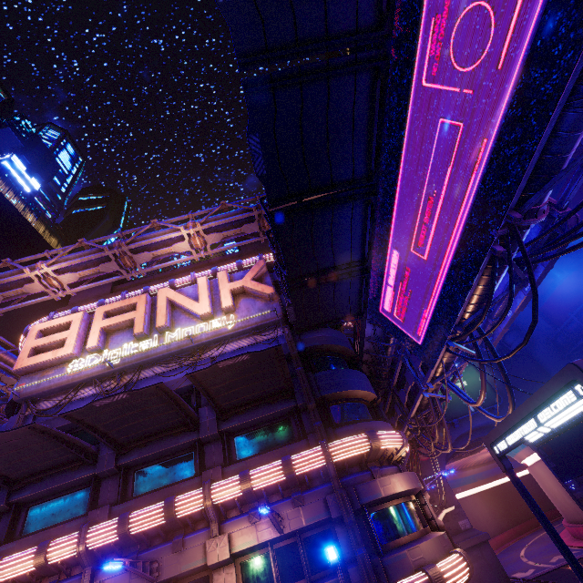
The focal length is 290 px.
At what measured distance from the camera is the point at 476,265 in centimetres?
895

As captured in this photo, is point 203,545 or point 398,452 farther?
point 398,452

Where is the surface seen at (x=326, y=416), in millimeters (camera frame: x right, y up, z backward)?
(1766, -6308, -14680)

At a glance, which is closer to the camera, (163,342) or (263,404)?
(263,404)

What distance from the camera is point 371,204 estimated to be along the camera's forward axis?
11.8 meters

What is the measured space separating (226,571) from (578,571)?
1114 cm

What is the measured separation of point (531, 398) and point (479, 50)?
809 centimetres

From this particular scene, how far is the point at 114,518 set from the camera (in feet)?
39.2

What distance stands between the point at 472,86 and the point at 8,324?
99546 millimetres

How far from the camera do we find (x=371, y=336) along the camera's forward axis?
19.0 metres

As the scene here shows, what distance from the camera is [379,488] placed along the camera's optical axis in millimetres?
12156

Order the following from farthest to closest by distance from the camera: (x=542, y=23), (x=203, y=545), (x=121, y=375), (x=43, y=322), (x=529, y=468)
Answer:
(x=529, y=468) > (x=43, y=322) > (x=121, y=375) > (x=203, y=545) > (x=542, y=23)

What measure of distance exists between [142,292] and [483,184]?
67.6 feet

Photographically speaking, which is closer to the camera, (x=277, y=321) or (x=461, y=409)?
(x=277, y=321)

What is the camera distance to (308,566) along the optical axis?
11102mm

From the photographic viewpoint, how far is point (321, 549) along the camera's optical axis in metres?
11.5

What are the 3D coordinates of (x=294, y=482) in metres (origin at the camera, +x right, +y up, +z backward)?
(0.13, -8.03, -12.26)

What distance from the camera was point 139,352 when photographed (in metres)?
16.9

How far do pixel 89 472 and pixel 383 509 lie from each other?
1358 centimetres

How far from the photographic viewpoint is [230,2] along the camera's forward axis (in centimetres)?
699

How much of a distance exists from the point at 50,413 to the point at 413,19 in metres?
23.1

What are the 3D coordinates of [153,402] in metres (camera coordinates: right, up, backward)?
(-6.00, -4.81, -12.67)

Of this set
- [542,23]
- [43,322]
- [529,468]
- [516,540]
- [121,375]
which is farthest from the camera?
[516,540]
